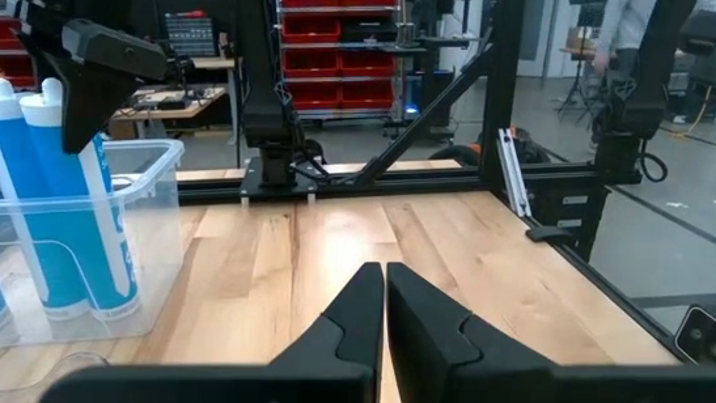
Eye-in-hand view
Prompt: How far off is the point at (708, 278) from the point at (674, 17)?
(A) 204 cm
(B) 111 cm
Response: (A)

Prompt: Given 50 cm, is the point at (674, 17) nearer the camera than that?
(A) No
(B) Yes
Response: (A)

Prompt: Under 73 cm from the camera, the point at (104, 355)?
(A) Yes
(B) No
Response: (A)

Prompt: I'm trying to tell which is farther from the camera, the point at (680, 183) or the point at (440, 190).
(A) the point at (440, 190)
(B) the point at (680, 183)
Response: (B)

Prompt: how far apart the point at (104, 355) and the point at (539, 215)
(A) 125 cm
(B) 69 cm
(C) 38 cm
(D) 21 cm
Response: (B)

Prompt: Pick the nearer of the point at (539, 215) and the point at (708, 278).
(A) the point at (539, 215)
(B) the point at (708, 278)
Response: (A)

